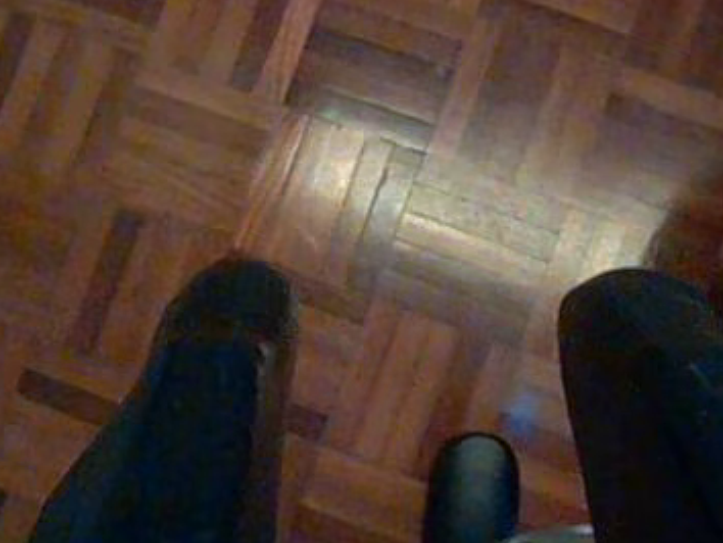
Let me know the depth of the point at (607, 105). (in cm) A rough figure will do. 65 cm
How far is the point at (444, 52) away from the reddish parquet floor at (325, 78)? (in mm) 98 mm
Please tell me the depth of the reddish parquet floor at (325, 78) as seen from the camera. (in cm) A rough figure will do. 66 cm
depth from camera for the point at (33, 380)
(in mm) 658 mm
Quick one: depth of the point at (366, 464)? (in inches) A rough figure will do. 25 in
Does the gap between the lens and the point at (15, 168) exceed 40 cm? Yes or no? Yes
